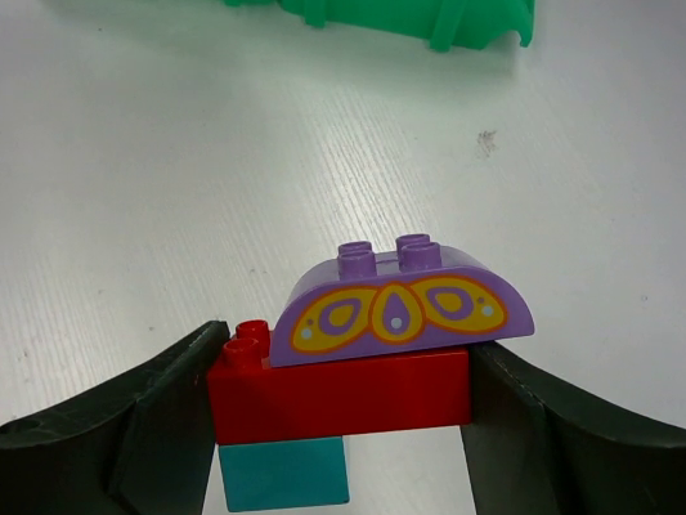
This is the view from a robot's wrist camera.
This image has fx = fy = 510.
depth from camera for the point at [3, 45]
(in cm) Return JSON. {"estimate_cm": 34.5}
What is the distance between the camera and the point at [173, 255] (cm)? Return JSON. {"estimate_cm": 31.0}
What's the camera's distance to the point at [546, 335] (cm)? Return JSON. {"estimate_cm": 30.6}
Check: the point at [92, 506] nearer than 11 centimeters to camera? Return JSON. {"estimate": true}
How far off is the point at [444, 422] from whoever took this picture (cm)? Return JSON. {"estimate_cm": 12.3}
Does the point at [88, 437] appear closer to the camera than the point at [596, 299] in this picture? Return JSON. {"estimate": true}
Any idea how far the point at [92, 506] is from the point at [596, 299] (cm)? Return JSON. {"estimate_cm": 31.2}
